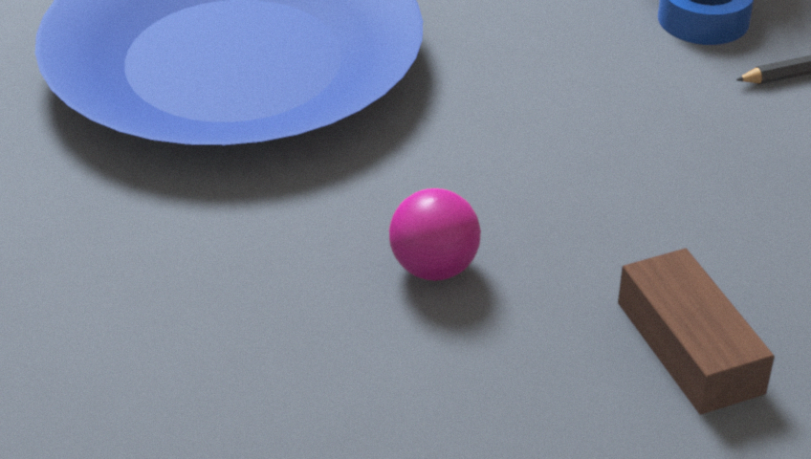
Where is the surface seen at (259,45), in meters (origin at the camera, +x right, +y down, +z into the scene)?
(-0.077, -0.097, 0.793)

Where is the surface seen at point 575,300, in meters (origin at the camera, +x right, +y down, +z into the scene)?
(0.073, 0.031, 0.650)

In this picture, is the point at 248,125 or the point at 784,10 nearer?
the point at 248,125

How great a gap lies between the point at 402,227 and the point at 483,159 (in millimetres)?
100

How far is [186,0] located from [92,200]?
0.546 feet

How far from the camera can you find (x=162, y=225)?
688mm

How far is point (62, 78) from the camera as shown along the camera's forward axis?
743mm

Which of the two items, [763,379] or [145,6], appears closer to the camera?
[763,379]

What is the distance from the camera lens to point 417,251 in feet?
2.09

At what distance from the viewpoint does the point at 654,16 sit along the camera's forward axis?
2.692 feet

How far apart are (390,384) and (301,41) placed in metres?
0.25

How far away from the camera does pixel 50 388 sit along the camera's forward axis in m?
0.61

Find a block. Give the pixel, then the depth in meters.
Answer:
(694, 331), 0.603 meters

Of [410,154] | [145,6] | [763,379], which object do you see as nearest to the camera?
[763,379]

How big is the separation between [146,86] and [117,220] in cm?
10.0

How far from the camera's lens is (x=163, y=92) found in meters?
0.76

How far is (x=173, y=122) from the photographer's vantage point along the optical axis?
0.73m

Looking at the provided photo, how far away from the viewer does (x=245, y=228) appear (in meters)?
0.69
